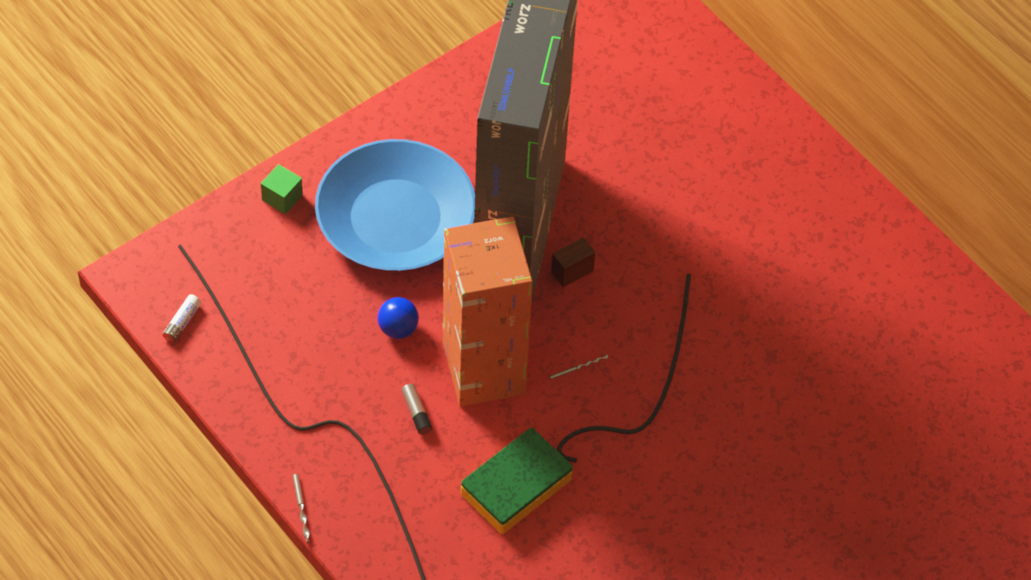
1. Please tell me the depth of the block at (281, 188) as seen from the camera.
2.61 meters
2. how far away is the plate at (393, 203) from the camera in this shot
2.64 meters
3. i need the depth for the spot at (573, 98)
2.72 meters
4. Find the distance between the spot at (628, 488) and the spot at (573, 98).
0.46 meters
